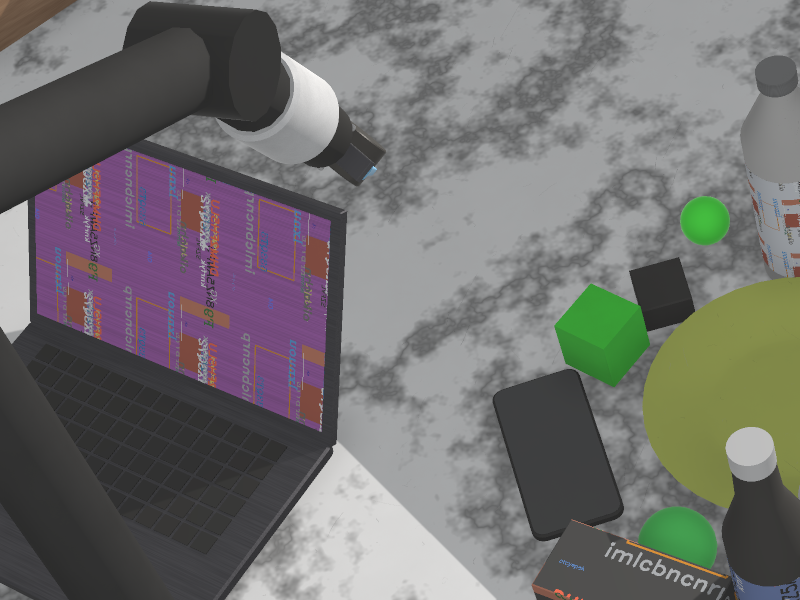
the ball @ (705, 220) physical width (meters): 0.04
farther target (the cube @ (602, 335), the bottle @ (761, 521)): cube
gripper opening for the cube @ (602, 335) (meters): 0.07
